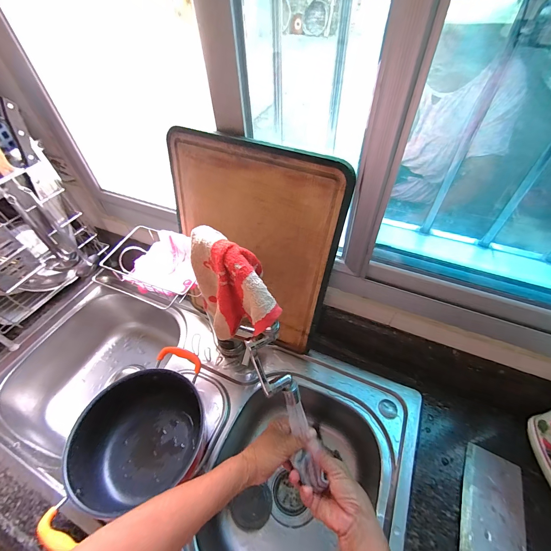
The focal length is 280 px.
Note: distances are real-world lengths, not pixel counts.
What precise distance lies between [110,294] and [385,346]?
2.392 feet

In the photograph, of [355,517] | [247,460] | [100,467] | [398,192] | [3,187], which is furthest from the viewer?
[398,192]

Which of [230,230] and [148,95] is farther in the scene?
[148,95]

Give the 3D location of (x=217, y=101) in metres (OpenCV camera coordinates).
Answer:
(-0.081, -0.243, 0.394)

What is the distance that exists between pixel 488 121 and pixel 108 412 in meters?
1.030

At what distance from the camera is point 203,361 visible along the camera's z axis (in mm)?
613

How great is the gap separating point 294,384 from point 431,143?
74.1 centimetres

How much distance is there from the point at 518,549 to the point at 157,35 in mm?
1117

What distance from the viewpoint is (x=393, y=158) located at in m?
0.332

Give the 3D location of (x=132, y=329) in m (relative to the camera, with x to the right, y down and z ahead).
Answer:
(-0.426, 0.160, 0.840)

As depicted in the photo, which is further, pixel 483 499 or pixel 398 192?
pixel 398 192

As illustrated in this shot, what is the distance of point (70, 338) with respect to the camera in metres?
0.737

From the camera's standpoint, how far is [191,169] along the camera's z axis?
0.452 metres

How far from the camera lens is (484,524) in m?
0.412

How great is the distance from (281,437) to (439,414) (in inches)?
12.31

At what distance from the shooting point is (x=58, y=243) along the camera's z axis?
24.87 inches

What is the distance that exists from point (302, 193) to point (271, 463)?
1.290ft

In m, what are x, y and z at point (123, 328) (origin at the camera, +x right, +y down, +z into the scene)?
(-0.450, 0.158, 0.834)

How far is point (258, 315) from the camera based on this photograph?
0.320 m

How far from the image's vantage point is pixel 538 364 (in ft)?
1.449

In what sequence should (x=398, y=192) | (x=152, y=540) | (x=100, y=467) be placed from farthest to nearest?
(x=398, y=192), (x=100, y=467), (x=152, y=540)

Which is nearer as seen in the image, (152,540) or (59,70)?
(152,540)

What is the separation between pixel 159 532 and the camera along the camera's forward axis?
0.298 m
